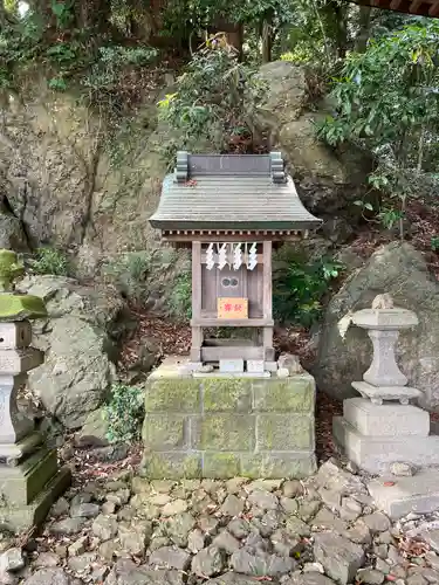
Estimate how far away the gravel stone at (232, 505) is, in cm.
439.5
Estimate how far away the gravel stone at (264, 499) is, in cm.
448.0
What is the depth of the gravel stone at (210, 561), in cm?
365.2
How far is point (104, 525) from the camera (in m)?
4.107
